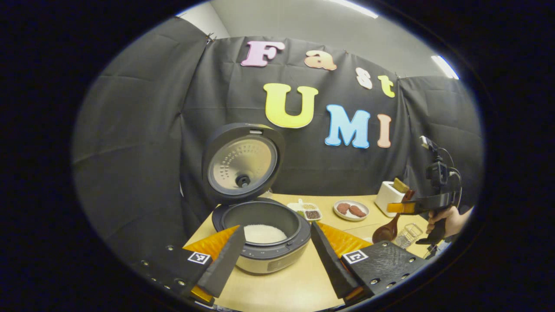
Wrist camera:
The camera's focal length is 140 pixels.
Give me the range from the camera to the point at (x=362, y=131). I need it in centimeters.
About 89.0 centimeters.
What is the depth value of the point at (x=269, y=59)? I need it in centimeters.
About 72.5 centimeters.
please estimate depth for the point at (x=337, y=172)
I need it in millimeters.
About 937 millimeters.
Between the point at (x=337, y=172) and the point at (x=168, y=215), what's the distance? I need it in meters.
About 1.187 meters.
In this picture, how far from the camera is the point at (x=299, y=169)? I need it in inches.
About 35.5 inches.
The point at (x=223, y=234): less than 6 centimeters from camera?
Nope.
